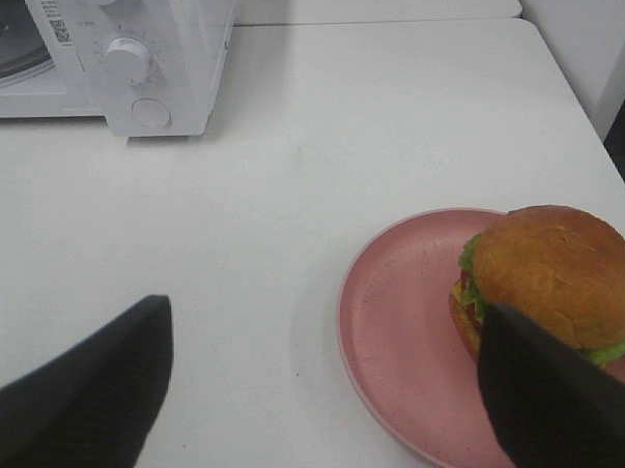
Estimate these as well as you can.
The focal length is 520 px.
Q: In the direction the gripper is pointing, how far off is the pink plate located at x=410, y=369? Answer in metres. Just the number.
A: 0.19
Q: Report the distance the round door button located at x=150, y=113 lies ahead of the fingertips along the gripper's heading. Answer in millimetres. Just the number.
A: 403
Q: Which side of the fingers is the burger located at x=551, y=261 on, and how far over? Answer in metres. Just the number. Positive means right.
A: 0.13
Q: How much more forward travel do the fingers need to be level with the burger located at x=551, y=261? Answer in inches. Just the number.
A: 7
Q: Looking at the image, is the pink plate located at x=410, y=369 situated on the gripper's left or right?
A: right
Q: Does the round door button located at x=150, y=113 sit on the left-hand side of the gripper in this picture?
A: Yes
